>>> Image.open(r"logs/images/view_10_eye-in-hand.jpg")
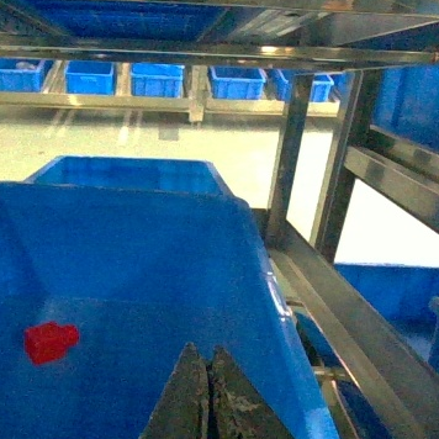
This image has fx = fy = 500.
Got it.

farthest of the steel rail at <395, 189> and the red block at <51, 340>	The steel rail.
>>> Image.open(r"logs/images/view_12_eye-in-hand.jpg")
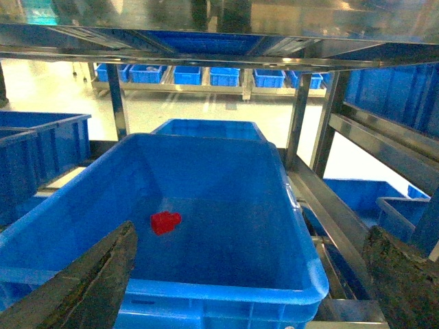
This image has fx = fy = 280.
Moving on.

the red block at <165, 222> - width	44 mm.
